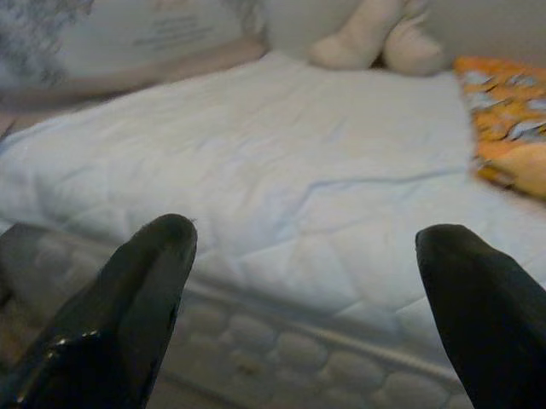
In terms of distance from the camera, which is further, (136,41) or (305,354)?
(136,41)

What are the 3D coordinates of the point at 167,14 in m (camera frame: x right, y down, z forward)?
(-0.314, -0.550, 0.998)

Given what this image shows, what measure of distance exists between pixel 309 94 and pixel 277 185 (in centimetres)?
51.6

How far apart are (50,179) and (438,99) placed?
926 mm

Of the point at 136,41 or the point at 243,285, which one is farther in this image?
the point at 136,41

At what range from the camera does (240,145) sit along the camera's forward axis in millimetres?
622

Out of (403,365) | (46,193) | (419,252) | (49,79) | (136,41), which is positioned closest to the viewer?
(419,252)

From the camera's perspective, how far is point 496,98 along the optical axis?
93.2cm

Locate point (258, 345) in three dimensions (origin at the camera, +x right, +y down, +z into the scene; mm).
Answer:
(-23, 176, 439)

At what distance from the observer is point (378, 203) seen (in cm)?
47.8

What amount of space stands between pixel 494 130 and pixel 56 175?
31.73 inches

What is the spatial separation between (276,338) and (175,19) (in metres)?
0.984

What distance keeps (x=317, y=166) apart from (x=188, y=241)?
1.585 ft

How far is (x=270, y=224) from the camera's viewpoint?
0.451m

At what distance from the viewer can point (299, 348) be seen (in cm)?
41.3

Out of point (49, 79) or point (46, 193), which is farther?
point (49, 79)

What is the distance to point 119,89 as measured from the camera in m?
0.876

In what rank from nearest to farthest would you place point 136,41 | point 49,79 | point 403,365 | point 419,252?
1. point 419,252
2. point 403,365
3. point 49,79
4. point 136,41

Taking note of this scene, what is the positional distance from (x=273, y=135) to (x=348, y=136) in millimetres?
148

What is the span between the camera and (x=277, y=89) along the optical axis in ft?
3.159

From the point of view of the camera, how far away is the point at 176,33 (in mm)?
1036

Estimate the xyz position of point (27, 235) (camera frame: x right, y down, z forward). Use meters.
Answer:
(-0.396, 0.048, 0.552)

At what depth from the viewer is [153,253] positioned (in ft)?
0.247
